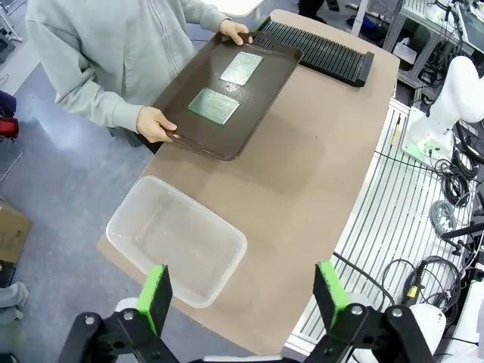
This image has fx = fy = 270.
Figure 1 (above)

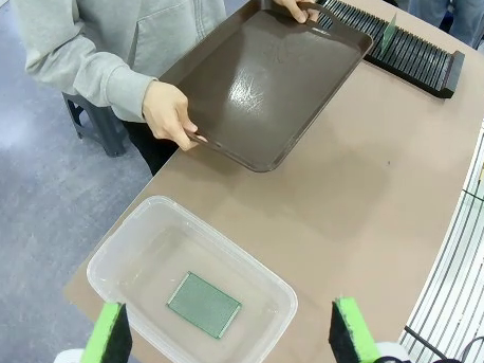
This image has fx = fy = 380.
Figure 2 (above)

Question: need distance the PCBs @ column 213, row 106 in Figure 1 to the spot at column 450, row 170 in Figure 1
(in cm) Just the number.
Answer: 94.2

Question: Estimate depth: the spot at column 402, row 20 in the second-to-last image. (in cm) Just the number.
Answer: 138.3

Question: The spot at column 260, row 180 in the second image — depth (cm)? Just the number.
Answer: 79.3

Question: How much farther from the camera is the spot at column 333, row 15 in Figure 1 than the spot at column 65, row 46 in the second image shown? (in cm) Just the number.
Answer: 167.8

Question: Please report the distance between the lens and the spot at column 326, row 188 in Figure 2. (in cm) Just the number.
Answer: 78.3

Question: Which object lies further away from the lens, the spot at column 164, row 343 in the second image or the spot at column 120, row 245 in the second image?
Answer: spot at column 120, row 245 in the second image

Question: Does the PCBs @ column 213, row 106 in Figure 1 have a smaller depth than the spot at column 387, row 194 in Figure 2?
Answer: Yes.

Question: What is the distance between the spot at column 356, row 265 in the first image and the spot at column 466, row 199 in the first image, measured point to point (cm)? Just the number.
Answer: 57.7

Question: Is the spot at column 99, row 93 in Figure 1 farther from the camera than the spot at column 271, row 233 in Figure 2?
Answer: No.

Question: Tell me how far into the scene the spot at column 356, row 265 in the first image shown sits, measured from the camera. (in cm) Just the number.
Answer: 80.3

